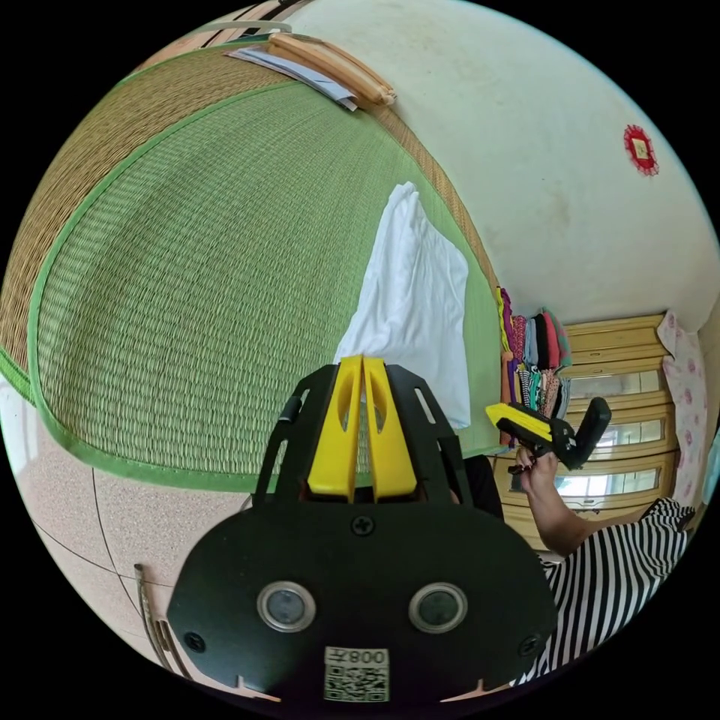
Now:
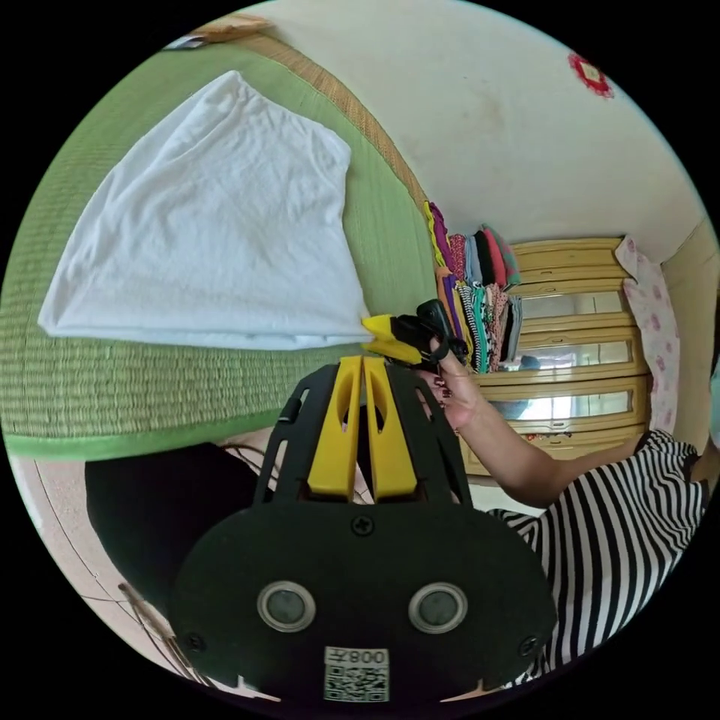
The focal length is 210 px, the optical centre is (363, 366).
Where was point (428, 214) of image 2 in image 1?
[499, 300]
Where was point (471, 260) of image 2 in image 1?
[530, 341]
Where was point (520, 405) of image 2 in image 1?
[556, 481]
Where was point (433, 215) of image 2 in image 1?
[503, 301]
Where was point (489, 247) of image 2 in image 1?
[546, 329]
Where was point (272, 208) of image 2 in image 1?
[433, 340]
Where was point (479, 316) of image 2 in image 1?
[534, 398]
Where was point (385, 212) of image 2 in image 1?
[476, 314]
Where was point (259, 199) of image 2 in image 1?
[428, 334]
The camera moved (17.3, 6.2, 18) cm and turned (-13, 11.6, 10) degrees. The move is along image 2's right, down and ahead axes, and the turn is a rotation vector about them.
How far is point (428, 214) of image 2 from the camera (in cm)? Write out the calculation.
Match in image 1: (499, 300)
Lens distortion: too large to triangulate
Estimated depth ~ 115.5 cm
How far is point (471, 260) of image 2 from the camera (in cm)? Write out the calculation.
Match in image 1: (530, 341)
Lens distortion: too large to triangulate
Estimated depth ~ 148.5 cm
